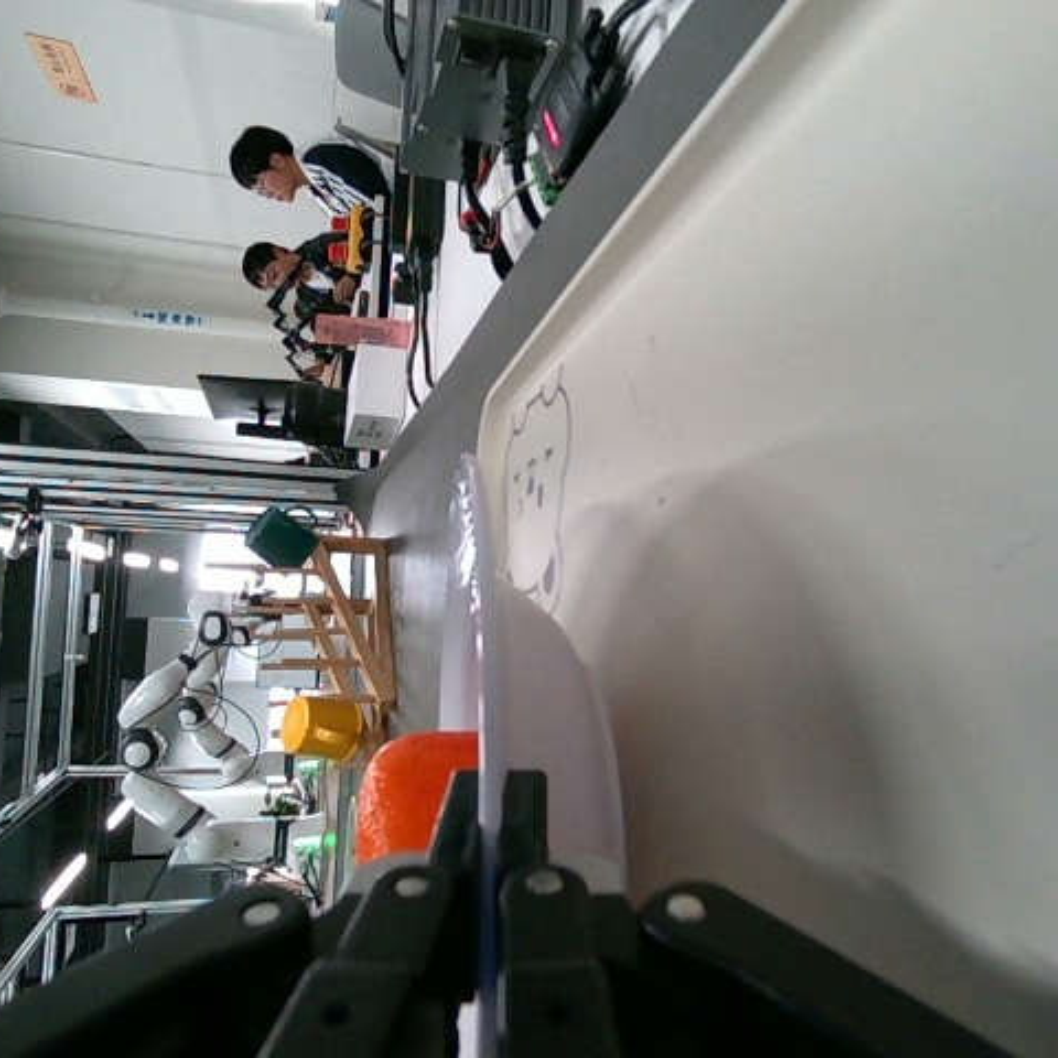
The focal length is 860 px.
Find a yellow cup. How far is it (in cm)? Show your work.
Position in the image: (322, 726)
Edges: (285, 720), (361, 732)
Apparent size = √((361 − 285)² + (732 − 720)²) = 77 px
Physical size ≈ 8.7 cm
Distance = focal length × physical size / apparent size = 860 × 8.7 / 77 = 97.2 cm
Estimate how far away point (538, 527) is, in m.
0.360
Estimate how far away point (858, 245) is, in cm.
15.4
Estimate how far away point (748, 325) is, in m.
0.193
